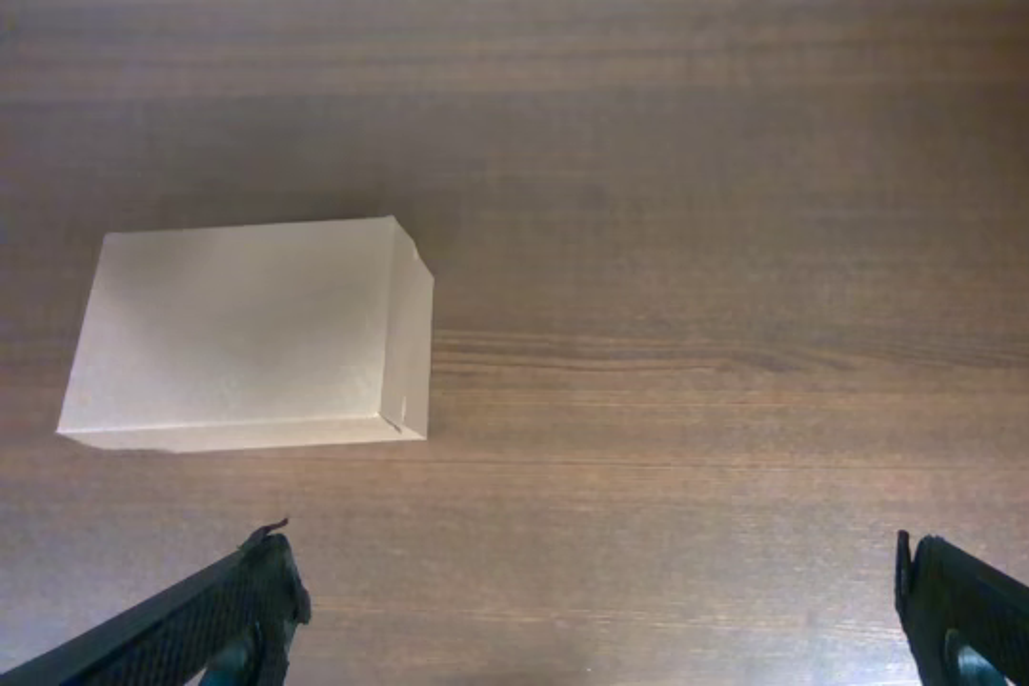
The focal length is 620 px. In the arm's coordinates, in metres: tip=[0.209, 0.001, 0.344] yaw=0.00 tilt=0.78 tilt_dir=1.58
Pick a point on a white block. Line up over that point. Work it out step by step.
White block: at (256, 343)
Where the gripper would land: (610, 569)
Error right in the image ~ -0.219 m
Error up in the image ~ 0.127 m
Image right, in the arm's axes = (cos(yaw), sin(yaw)) = (cos(0.00), sin(0.00)) = (1.000, 0.000)
Image up, in the arm's axes = (-sin(yaw), cos(yaw)) = (0.000, 1.000)
Move = error right * image right + error up * image up = -0.219 * (1.000, 0.000) + 0.127 * (0.000, 1.000) = (-0.219, 0.127) m
New position = tip + move = (0.209, 0.001) + (-0.219, 0.127) = (-0.010, 0.128) m
Length of the move = sqrt((-0.219)**2 + 0.127**2) = 0.253 m
Lined up already (within 0.02 m)? 0.253 >= 0.02, so no
